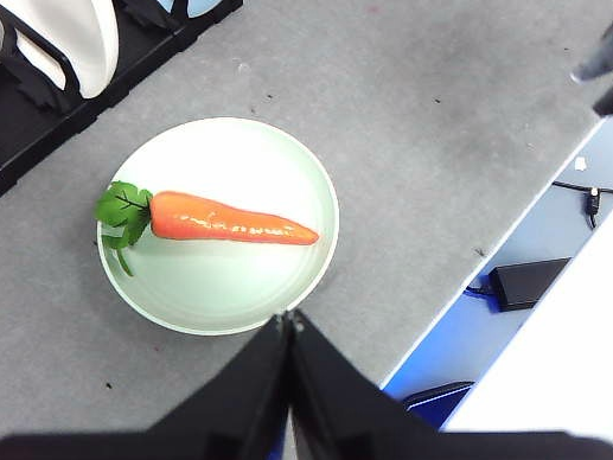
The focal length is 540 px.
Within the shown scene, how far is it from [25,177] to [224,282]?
21.5 centimetres

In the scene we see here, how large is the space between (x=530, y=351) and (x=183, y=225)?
290 mm

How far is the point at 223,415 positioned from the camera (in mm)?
82

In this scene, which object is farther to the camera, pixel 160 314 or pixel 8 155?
pixel 8 155

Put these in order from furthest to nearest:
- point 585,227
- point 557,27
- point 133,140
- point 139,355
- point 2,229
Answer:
1. point 585,227
2. point 557,27
3. point 133,140
4. point 2,229
5. point 139,355

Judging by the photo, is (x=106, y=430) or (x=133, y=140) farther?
(x=133, y=140)

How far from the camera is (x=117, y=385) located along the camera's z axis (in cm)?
41.3

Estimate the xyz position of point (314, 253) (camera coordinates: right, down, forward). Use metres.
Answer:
(0.007, 0.019, 0.452)

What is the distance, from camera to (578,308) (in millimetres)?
435

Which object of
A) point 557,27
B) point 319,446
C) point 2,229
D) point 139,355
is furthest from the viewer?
point 557,27

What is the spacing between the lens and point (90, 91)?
1.570ft

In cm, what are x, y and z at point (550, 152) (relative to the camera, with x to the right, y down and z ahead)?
(22.8, -7.3, 51.3)

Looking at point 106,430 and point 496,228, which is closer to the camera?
point 106,430

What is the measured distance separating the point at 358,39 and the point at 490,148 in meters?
0.180

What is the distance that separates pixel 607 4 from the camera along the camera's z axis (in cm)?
59.8

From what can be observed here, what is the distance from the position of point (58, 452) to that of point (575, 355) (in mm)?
431

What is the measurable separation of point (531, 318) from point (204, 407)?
40.4 centimetres

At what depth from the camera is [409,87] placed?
543 millimetres

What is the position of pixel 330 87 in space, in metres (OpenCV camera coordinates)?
(0.024, -0.144, 0.541)

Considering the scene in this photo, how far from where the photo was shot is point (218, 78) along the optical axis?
21.36 inches

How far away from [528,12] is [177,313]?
0.485 meters

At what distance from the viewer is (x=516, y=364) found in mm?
417

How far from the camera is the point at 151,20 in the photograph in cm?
54.5
